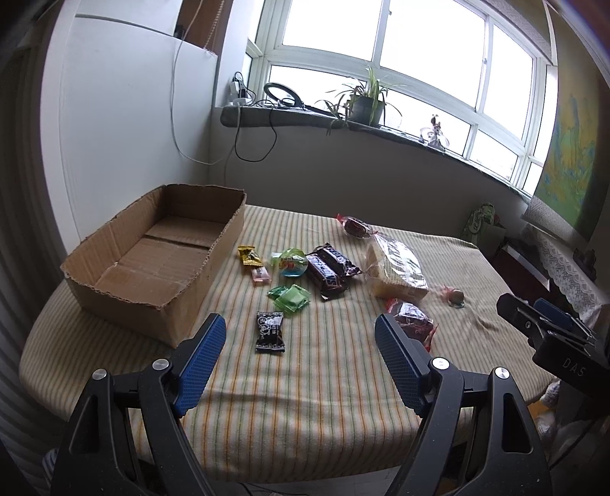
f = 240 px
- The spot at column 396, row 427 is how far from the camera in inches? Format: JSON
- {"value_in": 6.1}
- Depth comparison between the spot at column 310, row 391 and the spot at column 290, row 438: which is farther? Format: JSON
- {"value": "spot at column 310, row 391"}
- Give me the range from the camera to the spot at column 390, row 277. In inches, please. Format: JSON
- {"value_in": 11.3}
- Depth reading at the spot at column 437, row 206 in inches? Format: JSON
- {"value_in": 33.1}
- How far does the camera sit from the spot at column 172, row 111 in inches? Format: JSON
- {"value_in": 17.5}
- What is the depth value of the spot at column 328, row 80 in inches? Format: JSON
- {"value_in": 47.4}
